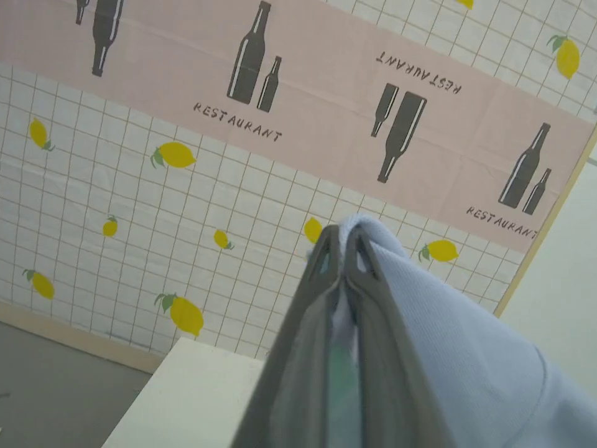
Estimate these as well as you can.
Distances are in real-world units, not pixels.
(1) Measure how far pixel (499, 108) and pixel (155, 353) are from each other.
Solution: About 37.4 in
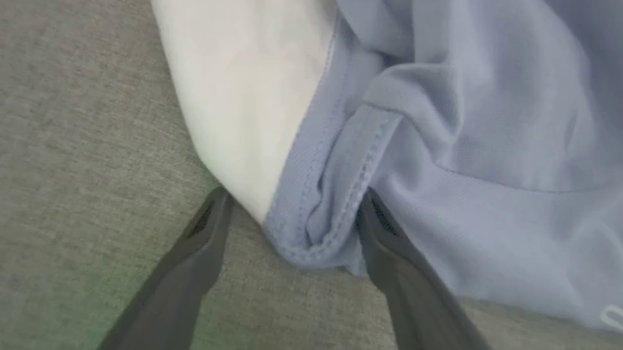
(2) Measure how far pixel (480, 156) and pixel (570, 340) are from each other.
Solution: About 3.0 in
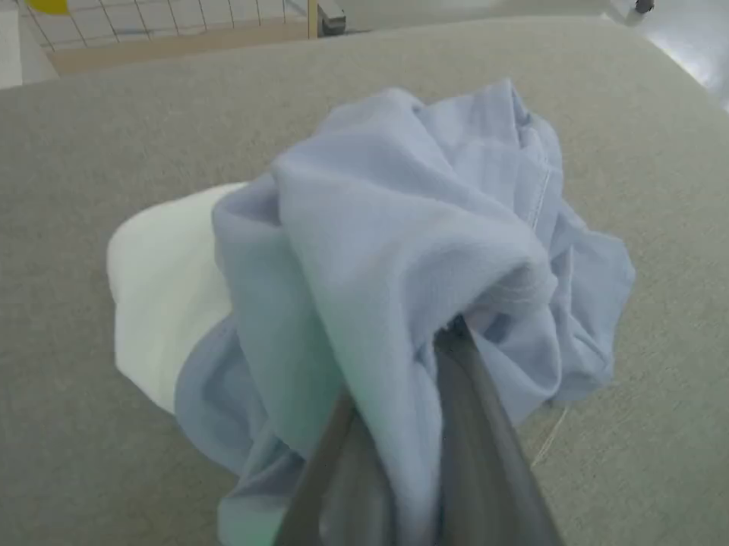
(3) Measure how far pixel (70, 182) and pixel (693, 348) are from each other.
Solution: About 15.8 in
